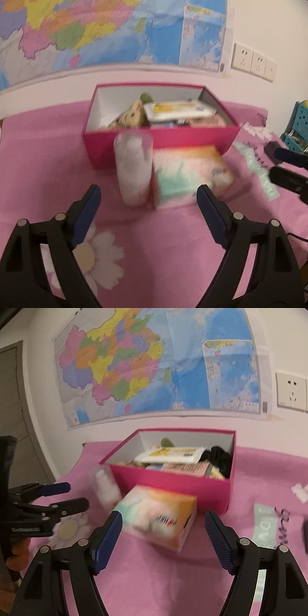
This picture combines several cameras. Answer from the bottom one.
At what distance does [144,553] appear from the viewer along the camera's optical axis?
0.204m

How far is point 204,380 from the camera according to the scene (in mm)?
307

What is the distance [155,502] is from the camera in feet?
0.758

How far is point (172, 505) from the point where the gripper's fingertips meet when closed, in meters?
0.097

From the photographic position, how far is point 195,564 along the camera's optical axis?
0.170 m

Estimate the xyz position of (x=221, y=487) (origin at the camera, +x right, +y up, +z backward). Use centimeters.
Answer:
(9.7, -3.5, -19.4)

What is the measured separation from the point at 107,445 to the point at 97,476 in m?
0.360

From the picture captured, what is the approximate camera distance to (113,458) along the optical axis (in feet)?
1.182

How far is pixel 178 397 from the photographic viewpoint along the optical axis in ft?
1.200

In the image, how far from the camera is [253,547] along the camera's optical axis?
0.054m

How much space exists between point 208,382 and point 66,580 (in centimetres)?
51.9

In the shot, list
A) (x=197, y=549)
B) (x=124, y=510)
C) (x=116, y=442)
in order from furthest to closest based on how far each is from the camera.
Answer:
(x=116, y=442) → (x=124, y=510) → (x=197, y=549)

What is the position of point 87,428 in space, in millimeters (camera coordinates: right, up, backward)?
(-323, 165, -647)

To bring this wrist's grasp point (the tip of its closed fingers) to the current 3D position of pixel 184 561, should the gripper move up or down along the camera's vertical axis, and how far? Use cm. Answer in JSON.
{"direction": "down", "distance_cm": 10.0}

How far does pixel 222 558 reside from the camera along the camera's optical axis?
64mm

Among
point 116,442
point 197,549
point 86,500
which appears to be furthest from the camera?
point 116,442

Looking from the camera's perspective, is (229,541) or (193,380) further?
(193,380)

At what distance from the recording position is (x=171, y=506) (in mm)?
217

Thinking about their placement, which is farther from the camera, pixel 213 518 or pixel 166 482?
pixel 166 482

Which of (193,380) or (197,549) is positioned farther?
(193,380)

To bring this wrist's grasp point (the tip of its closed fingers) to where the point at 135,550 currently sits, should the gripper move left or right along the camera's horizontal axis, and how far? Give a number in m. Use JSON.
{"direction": "left", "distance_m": 0.043}

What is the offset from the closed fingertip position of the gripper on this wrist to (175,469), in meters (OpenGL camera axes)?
(0.024, 0.036, -0.108)

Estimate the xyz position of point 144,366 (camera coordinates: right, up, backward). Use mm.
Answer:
(-33, 281, -362)

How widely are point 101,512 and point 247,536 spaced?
0.998 ft

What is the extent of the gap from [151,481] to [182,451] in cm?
8.2

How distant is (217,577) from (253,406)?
1.176 ft

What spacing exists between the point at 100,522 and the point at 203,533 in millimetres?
211
